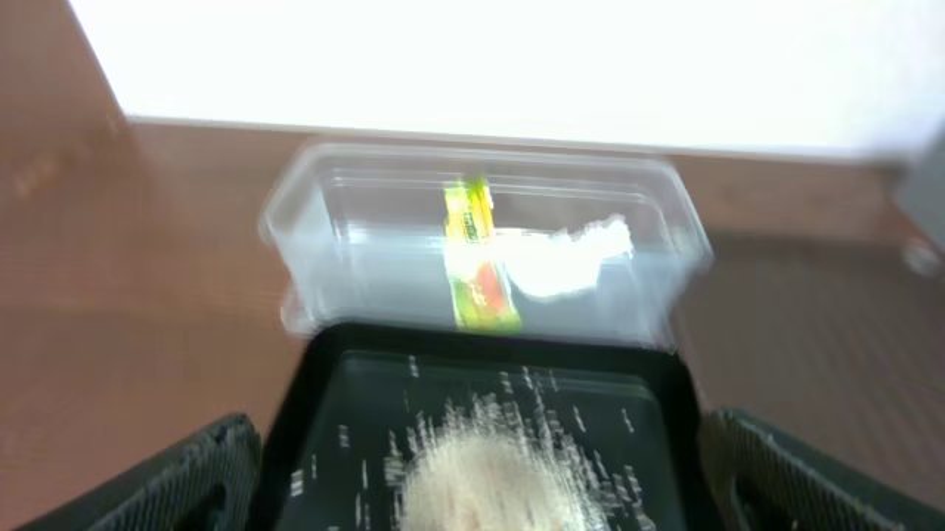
Question: Depth of the black tray at pixel <381, 373> from the viewer?
Answer: 365 millimeters

Question: In which direction and by how much should the end effector translate sideways to align with the black tray at pixel <381, 373>?
Answer: 72 millimeters left

